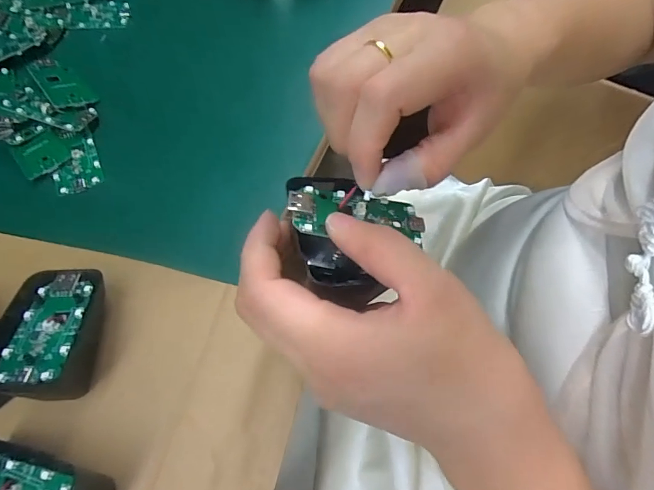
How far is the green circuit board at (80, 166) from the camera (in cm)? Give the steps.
Edges: (77, 133), (77, 193)
True size ≈ 4.3 cm
Apparent size = 193 − 133 = 60 px
Focal length ≈ 410 px
Distance = focal length × true size / apparent size = 410 × 4.3 / 60 = 29.4 cm
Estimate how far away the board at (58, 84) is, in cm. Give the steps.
Edges: (40, 59), (80, 107)
True size ≈ 4.9 cm
Apparent size = √((80 − 40)² + (107 − 59)²) = 62 px
Distance = focal length × true size / apparent size = 410 × 4.9 / 62 = 32.4 cm
